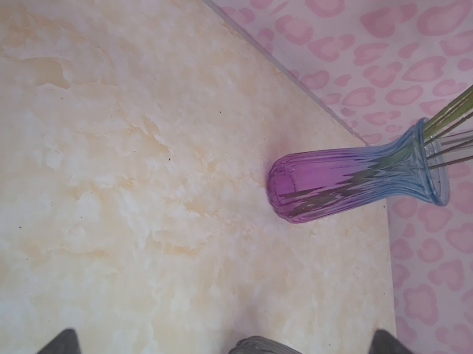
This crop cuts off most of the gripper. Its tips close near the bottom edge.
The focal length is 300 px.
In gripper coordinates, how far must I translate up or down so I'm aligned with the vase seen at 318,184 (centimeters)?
down by 11.6
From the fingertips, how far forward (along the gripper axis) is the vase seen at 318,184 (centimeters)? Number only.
31.8
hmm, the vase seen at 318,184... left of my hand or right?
right
